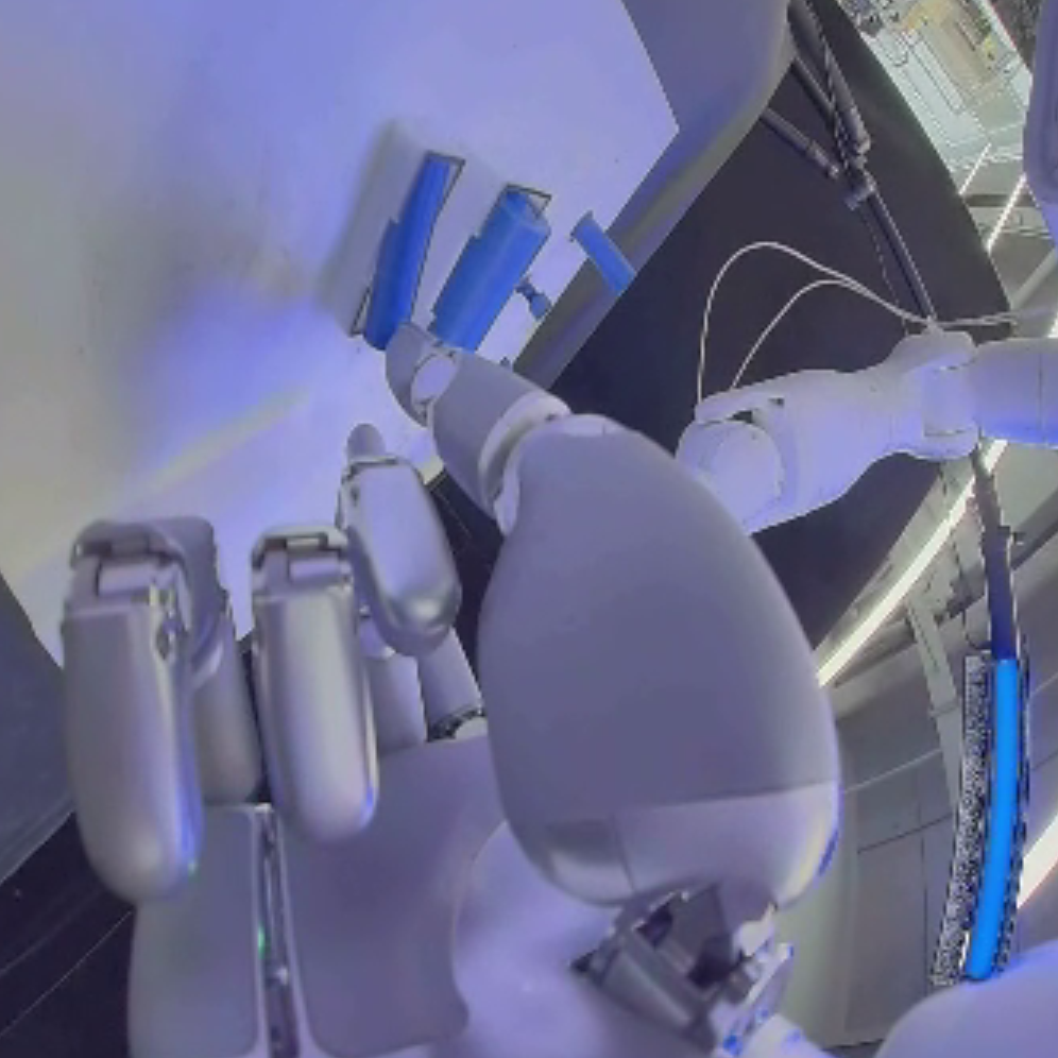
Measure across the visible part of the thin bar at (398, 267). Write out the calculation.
Real span ≈ 5.2 cm
Opposite edges: (371, 346), (439, 154)
Apparent span = √((439 - 371)² + (346 - 154)²) = 204 px
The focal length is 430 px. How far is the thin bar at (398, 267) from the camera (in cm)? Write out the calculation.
Distance = focal length × real span / apparent span = 430 × 5.2 / 204 = 11.0 cm
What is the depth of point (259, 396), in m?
0.13
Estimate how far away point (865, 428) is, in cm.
33.0
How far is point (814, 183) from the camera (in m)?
0.51
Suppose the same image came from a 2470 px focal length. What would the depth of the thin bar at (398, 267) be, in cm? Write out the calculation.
Distance = focal length × real span / apparent span = 2470 × 5.2 / 204 = 63.0 cm
